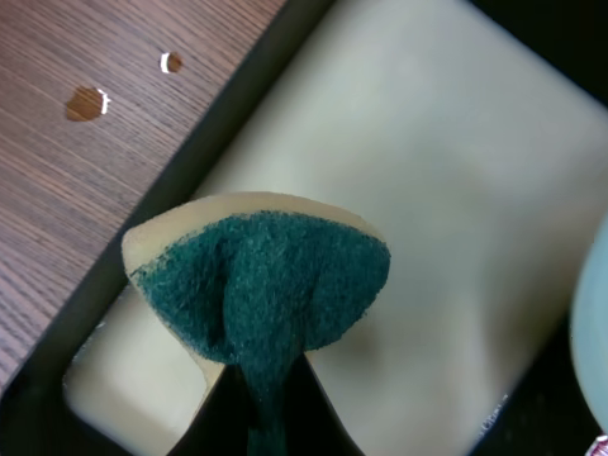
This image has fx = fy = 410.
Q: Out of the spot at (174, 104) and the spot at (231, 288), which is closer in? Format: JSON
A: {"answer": "spot at (231, 288)"}
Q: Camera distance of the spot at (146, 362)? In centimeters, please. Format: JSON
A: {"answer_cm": 17.7}
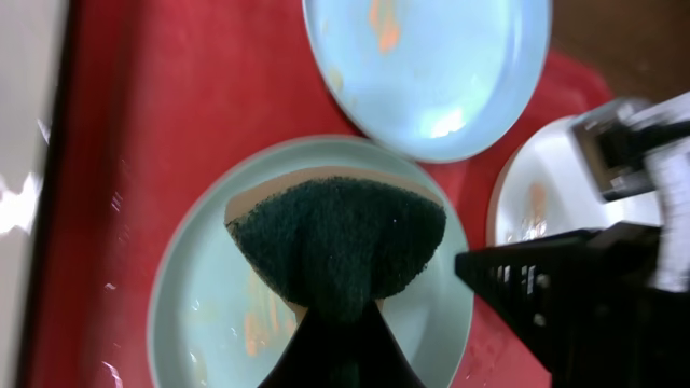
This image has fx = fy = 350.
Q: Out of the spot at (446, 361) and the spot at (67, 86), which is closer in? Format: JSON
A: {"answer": "spot at (67, 86)"}
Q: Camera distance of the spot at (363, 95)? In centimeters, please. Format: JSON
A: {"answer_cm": 21.9}
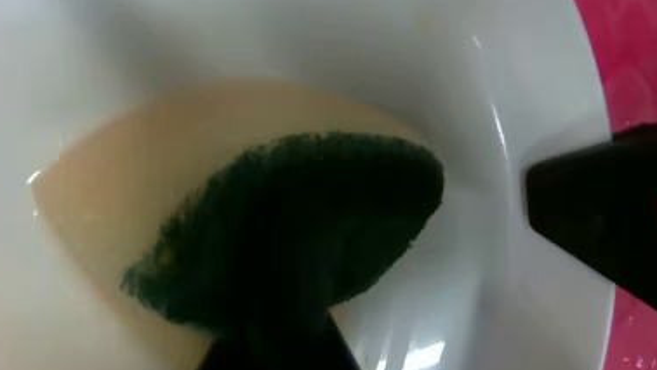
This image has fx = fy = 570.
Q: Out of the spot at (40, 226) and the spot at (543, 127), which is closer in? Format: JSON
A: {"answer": "spot at (40, 226)"}
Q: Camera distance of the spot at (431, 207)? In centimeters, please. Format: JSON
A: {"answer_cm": 11.9}
